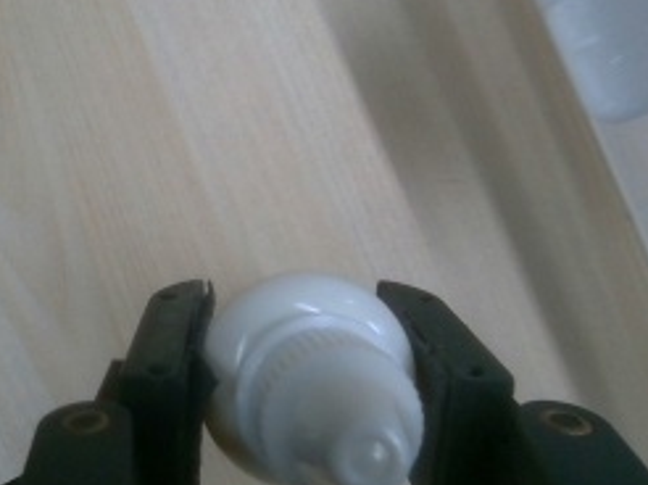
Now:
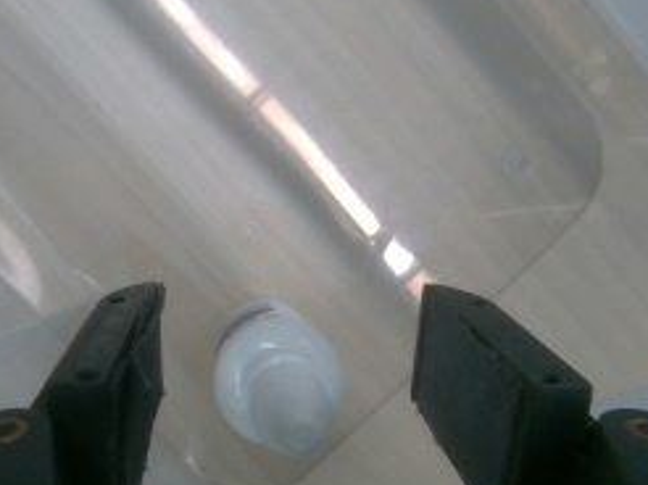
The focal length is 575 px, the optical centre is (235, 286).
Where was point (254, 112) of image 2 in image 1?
out of view
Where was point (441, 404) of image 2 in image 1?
on the gripper
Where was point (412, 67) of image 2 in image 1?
out of view
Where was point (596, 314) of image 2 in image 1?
out of view
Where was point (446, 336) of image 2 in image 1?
on the gripper
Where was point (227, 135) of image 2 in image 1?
out of view
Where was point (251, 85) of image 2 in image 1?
out of view
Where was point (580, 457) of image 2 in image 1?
on the gripper
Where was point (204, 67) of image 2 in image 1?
out of view
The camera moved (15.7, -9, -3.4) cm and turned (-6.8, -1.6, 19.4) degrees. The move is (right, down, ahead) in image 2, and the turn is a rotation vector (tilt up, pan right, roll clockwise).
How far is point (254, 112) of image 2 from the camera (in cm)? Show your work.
Same point in image 1: out of view, so can't triangulate
Depth by eye ≈ 18.2 cm
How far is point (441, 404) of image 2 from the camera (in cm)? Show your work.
Same point in image 1: it moves with the camera, so can't triangulate
Depth by eye ≈ 9.7 cm
